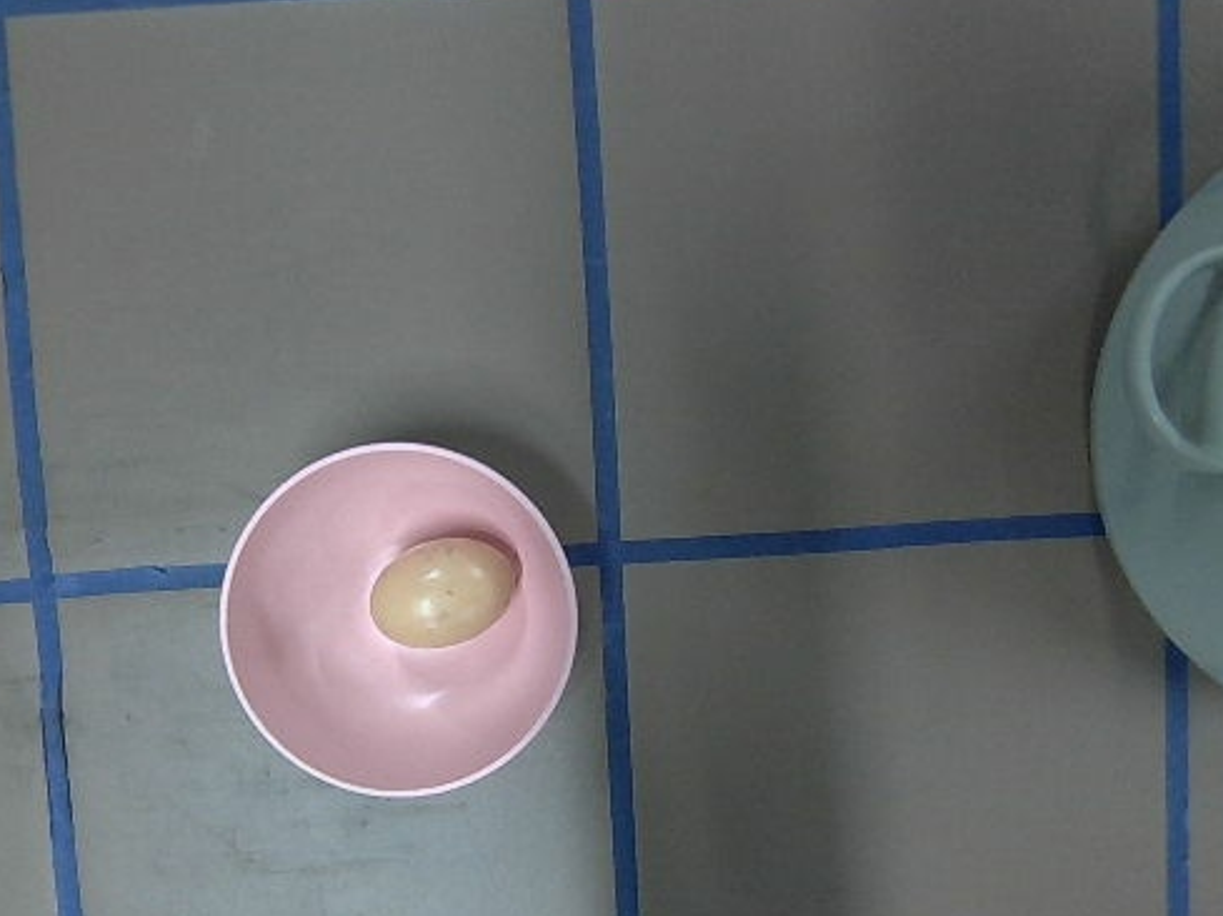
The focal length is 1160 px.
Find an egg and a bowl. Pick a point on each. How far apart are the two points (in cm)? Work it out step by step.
Egg: pixel (441, 594), depth ≈ 45.9 cm
Bowl: pixel (386, 719), depth ≈ 48.0 cm
Offset in the image plane ≈ 5.8 cm
Depth offset = 48.0 - 45.9 = 2.1 cm
Total distance = sqrt(offset in the image plane^2 + depth offset^2) = sqrt(5.8^2 + 2.1^2) = 6.2 cm
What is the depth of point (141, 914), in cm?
50.1
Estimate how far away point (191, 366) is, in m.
0.484
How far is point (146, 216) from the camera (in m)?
0.479
